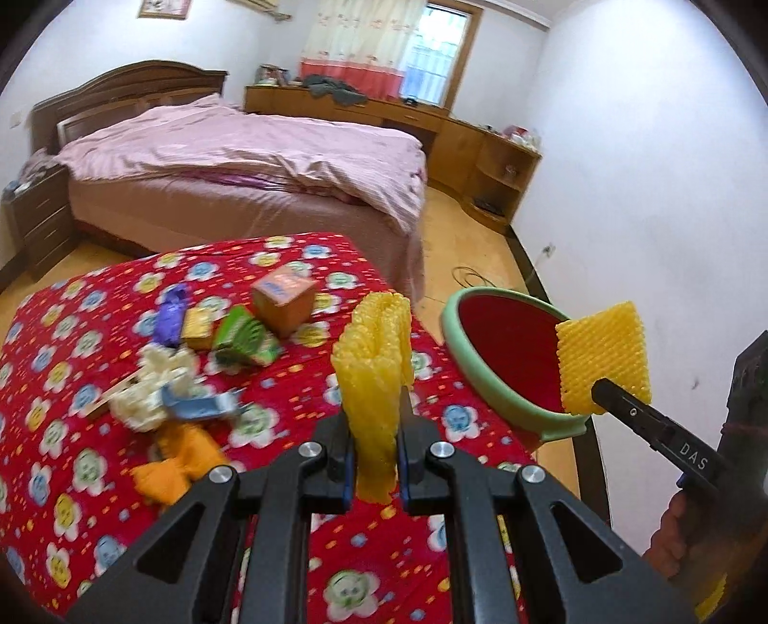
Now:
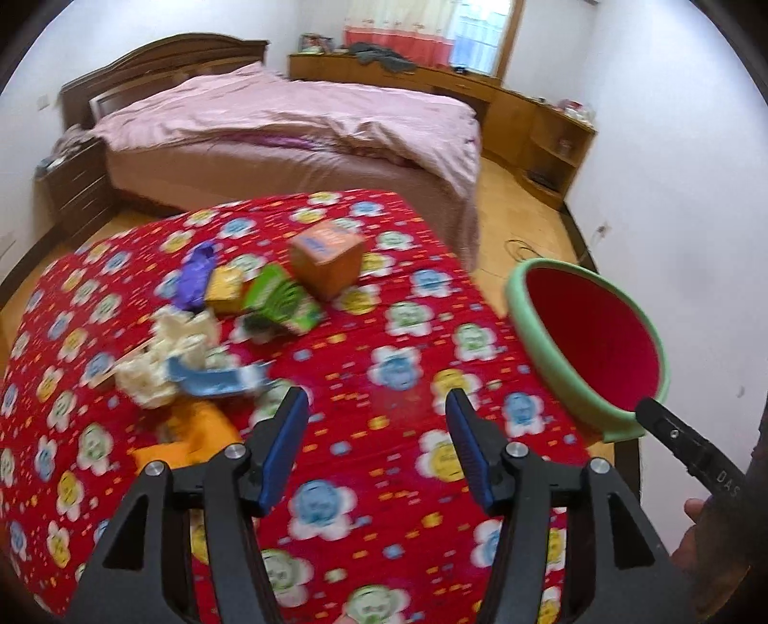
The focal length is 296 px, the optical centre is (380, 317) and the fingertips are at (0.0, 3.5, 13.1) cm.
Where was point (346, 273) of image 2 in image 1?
[301, 312]
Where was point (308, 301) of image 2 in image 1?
[270, 337]
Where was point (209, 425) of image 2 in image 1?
[197, 443]
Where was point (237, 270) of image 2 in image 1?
[207, 310]
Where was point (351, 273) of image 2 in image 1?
[305, 312]
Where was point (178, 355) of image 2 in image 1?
[166, 385]
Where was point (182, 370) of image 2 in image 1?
[171, 397]
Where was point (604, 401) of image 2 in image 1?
[537, 407]
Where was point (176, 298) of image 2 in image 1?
[155, 336]
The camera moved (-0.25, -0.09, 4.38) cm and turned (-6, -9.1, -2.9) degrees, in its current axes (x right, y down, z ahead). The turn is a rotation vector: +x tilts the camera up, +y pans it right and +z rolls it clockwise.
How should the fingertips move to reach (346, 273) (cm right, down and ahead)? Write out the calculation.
Same point in image 1: (301, 312)
Lens distortion: small
Without the rotation = (301, 312) rotated by (6, 9.1, 2.9) degrees = (350, 279)
Shift in y = 279 - 273 = 6 px, too small to triangulate
Estimated depth ~ 24.3 cm
Right of the camera = (x - centre x) * depth / focal length = (346 - 380) * 24.3 / 296 = -2.8 cm
Down from the camera = (y - centre y) * depth / focal length = (273 - 317) * 24.3 / 296 = -3.6 cm
Offset = (right, down, depth) - fingertips = (-2.8, -3.6, 24.3) - (0.0, 3.5, 13.1) = (-2.8, -7.1, 11.2) cm
Between the fingers? no
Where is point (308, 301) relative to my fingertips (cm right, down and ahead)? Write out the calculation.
Same point in image 1: (270, 337)
Lens distortion: too large to triangulate
Estimated depth ~ 23.0 cm
Right of the camera = (x - centre x) * depth / focal length = (308 - 380) * 23.0 / 296 = -5.6 cm
Down from the camera = (y - centre y) * depth / focal length = (301 - 317) * 23.0 / 296 = -1.2 cm
Offset = (right, down, depth) - fingertips = (-5.6, -1.2, 23.0) - (0.0, 3.5, 13.1) = (-5.6, -4.7, 9.9) cm
Between the fingers? no
